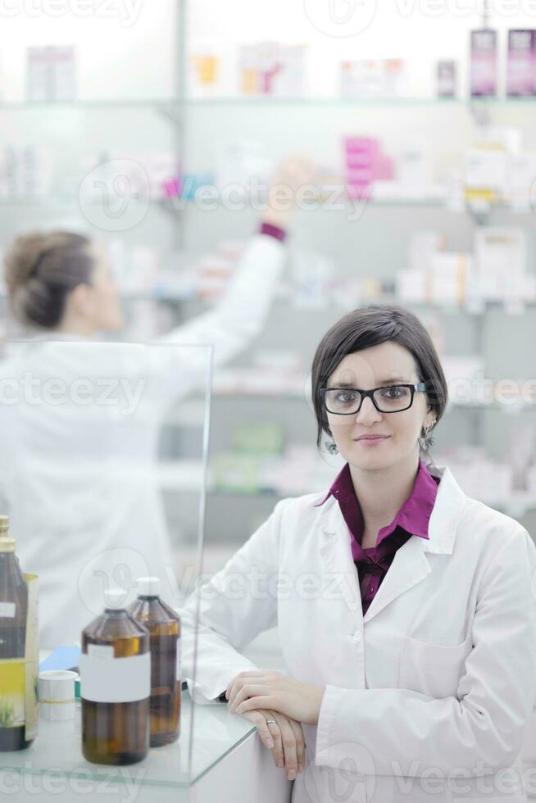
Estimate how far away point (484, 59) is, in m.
3.66
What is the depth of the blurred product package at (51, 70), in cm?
404.3
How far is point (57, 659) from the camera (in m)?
1.66
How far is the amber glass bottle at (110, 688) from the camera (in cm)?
119.9
